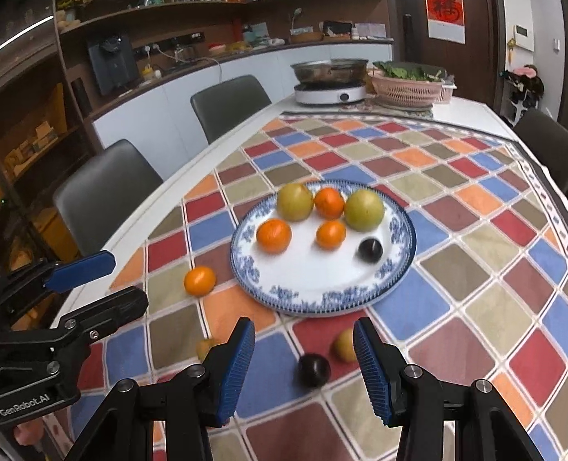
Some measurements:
(1) What's the z-distance of the dark plum at pixel 313,371 from the camera (cm)? Answer in a sentence.
Solution: The depth is 16.6cm.
(2) Any idea how far the dark plum at pixel 313,371 is from the blue-and-white plate at pixel 333,293 (cm)? Tell me briefly.
Solution: Best guess: 8.2cm.
(3) Judging from the image, how far is the steel pot at pixel 330,74 from the spot at pixel 293,181 (cm)? Tell me briefly.
Solution: Around 48.1cm.
